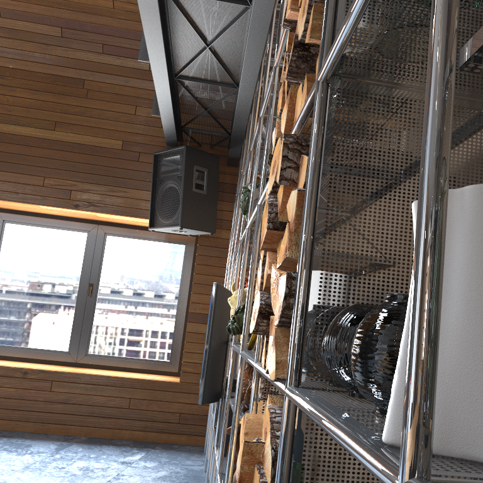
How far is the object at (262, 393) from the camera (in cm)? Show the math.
Endpoints: (241, 411), (274, 387)
Actual size ≈ 16.4 cm
Apparent size = √((274 − 241)² + (411 − 387)²) = 41 px
Focal length ≈ 560 px
Depth = focal length × actual size / apparent size = 560 × 16.4 / 41 = 224.0 cm
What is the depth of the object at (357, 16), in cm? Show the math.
Endpoints: (328, 53), (430, 5)
Actual size ≈ 22.9 cm
Apparent size = √((430 − 328)² + (53 − 5)²) = 113 px
Depth = focal length × actual size / apparent size = 560 × 22.9 / 113 = 113.5 cm
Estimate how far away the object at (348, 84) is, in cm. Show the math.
Endpoints: (293, 127), (425, 90)
Actual size ≈ 30.1 cm
Apparent size = √((425 − 293)² + (127 − 90)²) = 137 px
Depth = focal length × actual size / apparent size = 560 × 30.1 / 137 = 123.0 cm
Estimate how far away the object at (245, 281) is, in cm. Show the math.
Endpoints: (247, 268), (247, 289)
Actual size ≈ 17.1 cm
Apparent size = 289 − 268 = 21 px
Depth = focal length × actual size / apparent size = 560 × 17.1 / 21 = 456.0 cm
